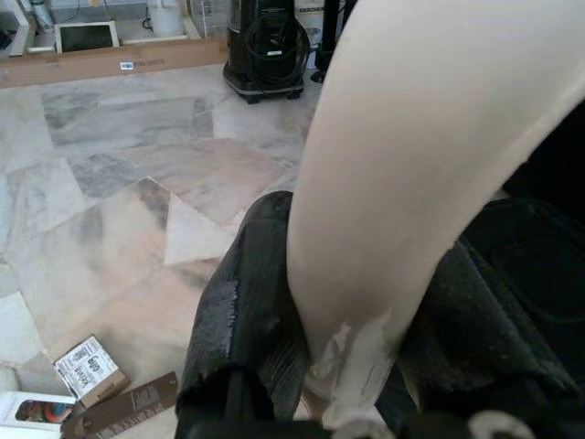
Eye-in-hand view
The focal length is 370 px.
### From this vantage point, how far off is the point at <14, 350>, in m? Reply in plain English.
Roughly 0.767 meters from the viewpoint.

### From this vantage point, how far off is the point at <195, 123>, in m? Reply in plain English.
Roughly 1.351 meters from the viewpoint.

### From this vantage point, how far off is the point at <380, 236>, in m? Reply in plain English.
Roughly 0.090 meters from the viewpoint.

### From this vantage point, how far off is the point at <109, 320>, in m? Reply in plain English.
Roughly 0.823 meters from the viewpoint.

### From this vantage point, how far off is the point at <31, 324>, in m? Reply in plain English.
Roughly 0.808 meters from the viewpoint.

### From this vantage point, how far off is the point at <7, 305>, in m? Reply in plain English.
Roughly 0.835 meters from the viewpoint.

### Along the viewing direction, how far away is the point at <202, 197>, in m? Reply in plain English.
That's 1.093 meters.

